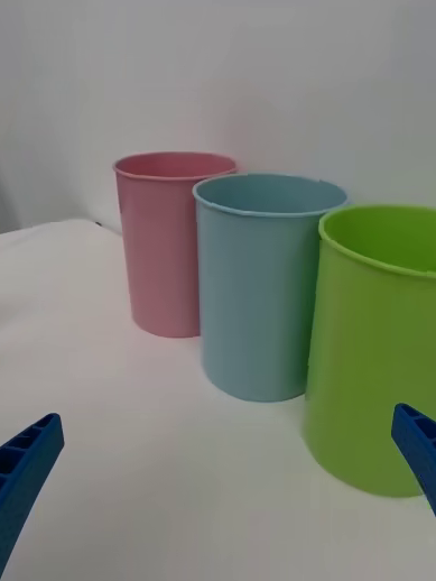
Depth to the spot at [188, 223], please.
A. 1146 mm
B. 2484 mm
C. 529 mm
C. 529 mm
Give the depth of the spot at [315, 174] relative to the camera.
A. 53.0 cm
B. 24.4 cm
A. 53.0 cm
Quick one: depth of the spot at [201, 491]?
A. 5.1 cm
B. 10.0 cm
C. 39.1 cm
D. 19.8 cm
C. 39.1 cm
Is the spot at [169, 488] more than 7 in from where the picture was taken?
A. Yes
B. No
A. Yes
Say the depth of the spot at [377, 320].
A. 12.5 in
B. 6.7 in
A. 12.5 in
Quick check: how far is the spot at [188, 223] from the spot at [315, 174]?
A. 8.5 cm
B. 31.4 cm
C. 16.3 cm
C. 16.3 cm
